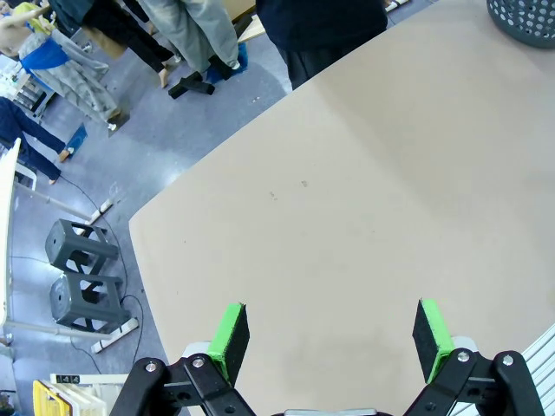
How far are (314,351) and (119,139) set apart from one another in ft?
8.138

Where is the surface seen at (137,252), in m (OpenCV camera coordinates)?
(-0.291, 0.086, 0.609)

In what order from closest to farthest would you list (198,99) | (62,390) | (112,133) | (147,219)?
(147,219)
(62,390)
(198,99)
(112,133)

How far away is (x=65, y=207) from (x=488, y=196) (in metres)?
2.321

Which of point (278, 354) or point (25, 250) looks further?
point (25, 250)

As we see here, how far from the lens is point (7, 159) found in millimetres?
1371

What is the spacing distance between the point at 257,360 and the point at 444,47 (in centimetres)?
63.7

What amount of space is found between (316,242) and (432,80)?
0.345 m

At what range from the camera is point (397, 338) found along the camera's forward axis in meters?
0.371

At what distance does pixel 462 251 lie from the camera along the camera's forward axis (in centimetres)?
37.1

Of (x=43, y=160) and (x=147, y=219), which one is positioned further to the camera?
(x=43, y=160)

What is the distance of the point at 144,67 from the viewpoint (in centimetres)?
259.4

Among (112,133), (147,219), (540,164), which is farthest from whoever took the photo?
(112,133)

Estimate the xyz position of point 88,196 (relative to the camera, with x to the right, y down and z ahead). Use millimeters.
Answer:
(-1547, -124, 2265)

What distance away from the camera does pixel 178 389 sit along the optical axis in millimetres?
83

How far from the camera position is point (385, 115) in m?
0.481

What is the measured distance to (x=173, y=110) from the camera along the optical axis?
214.2 centimetres

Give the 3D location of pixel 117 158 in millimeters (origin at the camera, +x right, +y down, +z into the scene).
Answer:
(-1264, -422, 2250)

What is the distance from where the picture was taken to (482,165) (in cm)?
39.2

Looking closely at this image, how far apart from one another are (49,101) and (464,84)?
5.180 m

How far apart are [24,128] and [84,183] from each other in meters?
0.879

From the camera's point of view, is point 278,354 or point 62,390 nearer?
point 278,354

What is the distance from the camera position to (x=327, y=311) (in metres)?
0.422
